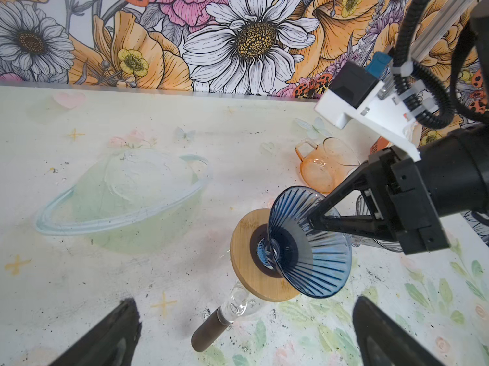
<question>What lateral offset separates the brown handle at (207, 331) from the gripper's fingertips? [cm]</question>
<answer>Close to 4.1 cm left.</answer>
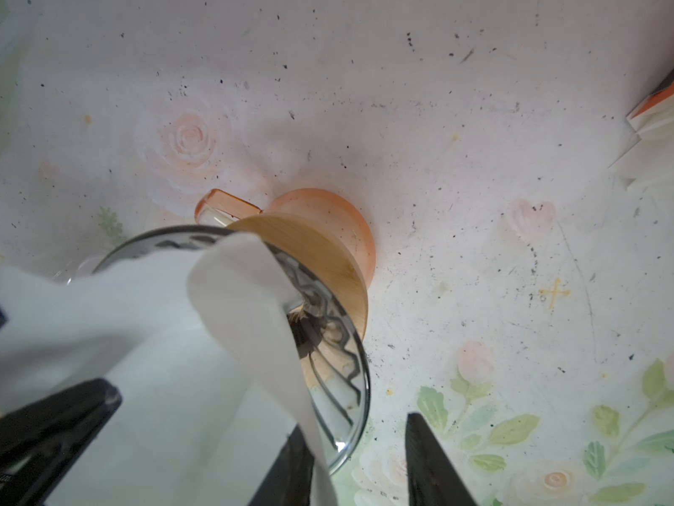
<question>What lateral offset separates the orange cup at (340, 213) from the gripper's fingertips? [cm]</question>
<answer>Close to 1.4 cm left.</answer>
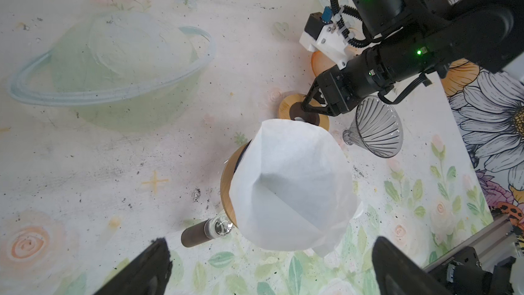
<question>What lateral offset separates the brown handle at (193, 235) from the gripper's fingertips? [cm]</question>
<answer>Close to 9.0 cm left.</answer>
